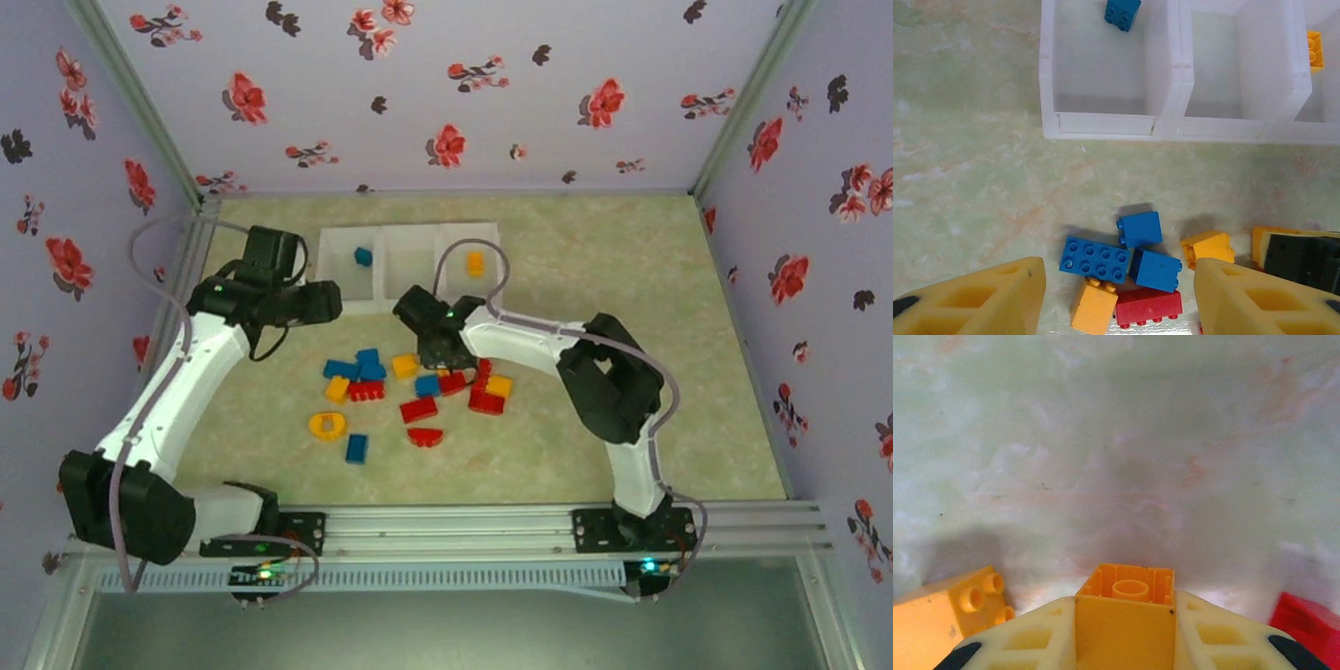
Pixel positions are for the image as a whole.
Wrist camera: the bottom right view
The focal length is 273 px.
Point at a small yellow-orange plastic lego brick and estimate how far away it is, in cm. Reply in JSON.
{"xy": [1125, 608], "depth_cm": 7.8}
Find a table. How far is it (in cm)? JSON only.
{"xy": [1117, 440], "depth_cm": 11.8}
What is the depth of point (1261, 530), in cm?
11.7
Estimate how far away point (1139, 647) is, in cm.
7.7
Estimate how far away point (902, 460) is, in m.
0.13
